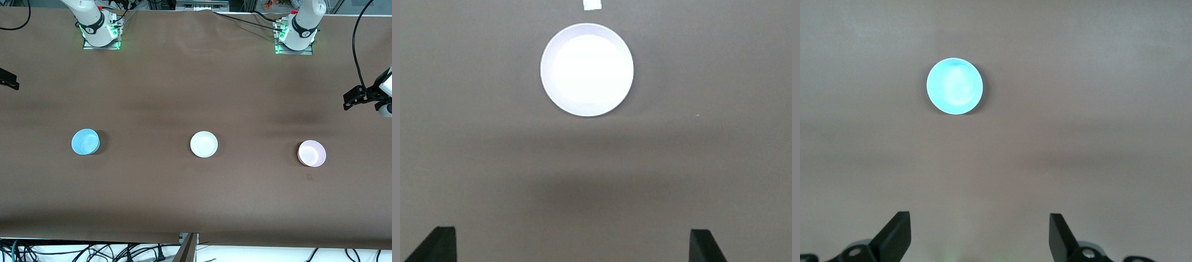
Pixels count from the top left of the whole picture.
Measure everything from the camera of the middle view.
[request] the round bowl at (587, 70) how wide
Report lengths in cm. No need to be exact. Tell me briefly.
[reply] Somewhere near 13 cm.
